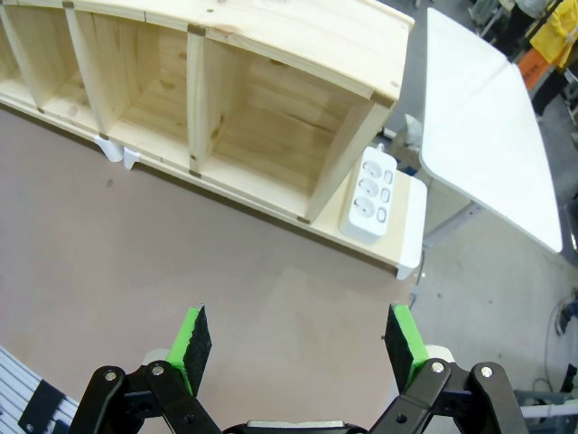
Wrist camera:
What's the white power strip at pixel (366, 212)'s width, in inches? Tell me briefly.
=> Measured across, the white power strip at pixel (366, 212) comes to 3.0 in.
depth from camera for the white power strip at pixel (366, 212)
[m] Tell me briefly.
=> The distance between the lens and the white power strip at pixel (366, 212) is 0.519 m.
